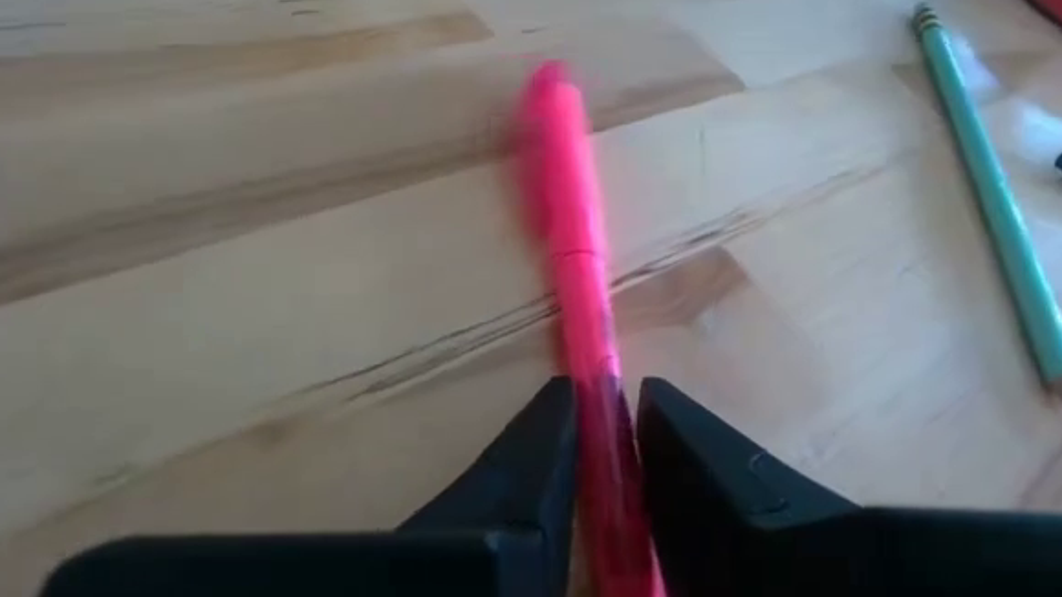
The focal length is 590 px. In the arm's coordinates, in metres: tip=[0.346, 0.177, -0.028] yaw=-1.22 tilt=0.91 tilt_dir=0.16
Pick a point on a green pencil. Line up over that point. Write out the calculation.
Green pencil: pixel (1040, 317)
Where the gripper would land: (601, 403)
Offset right in the picture ≈ 0.099 m
Offset up in the picture ≈ 0.024 m
Picture right, in the arm's axes = (cos(yaw), sin(yaw)) = (cos(-1.22), sin(-1.22)) = (0.344, -0.939)
Picture up, in the arm's axes = (-sin(yaw), cos(yaw)) = (0.939, 0.344)
Move = offset right · picture right + offset up · picture up = 0.099 · (0.344, -0.939) + 0.024 · (0.939, 0.344) = (0.057, -0.085) m
Target = tip + move = (0.346, 0.177) + (0.057, -0.085) = (0.403, 0.092) m
Distance to move = √(0.057² + (-0.085)²) = 0.102 m
Lined up already (within 0.02 m)? 0.102 ≥ 0.02, so no
